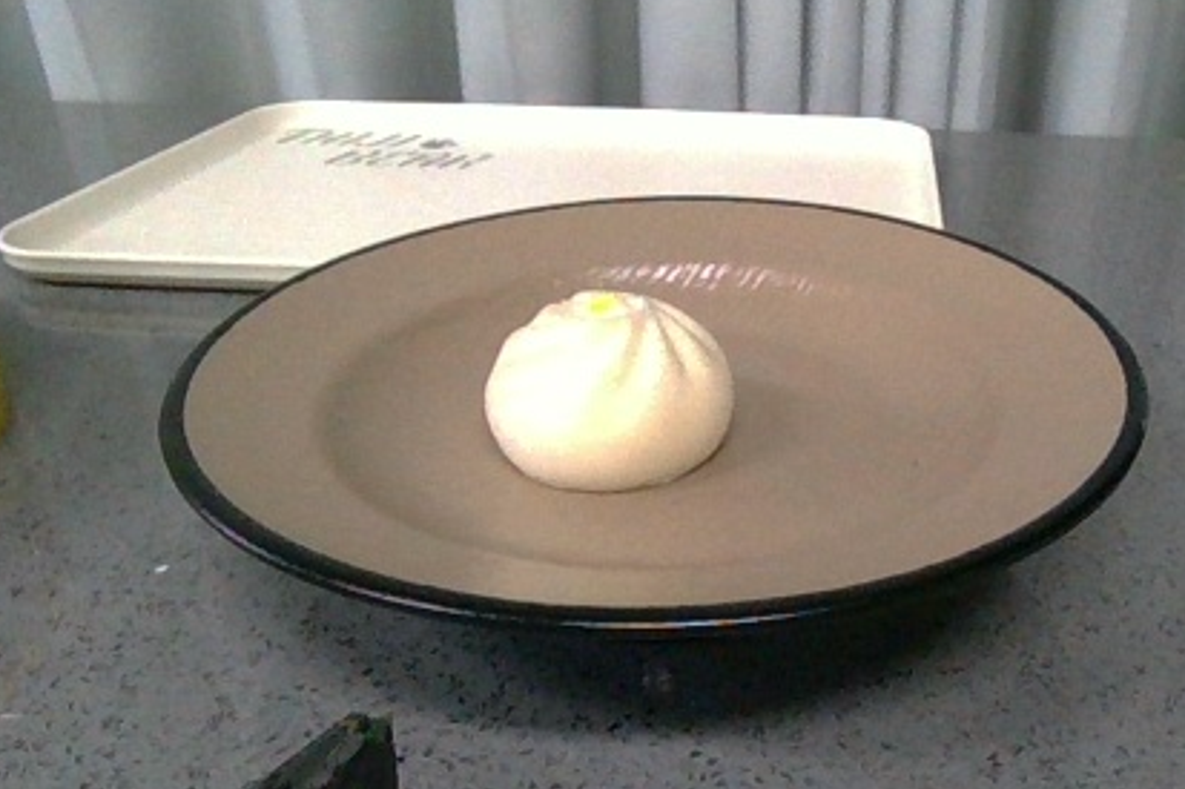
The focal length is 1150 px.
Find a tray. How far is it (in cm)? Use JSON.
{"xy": [285, 187], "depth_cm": 56.0}
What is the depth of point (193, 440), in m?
0.232
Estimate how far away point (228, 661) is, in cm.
24.8
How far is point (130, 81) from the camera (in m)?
0.732
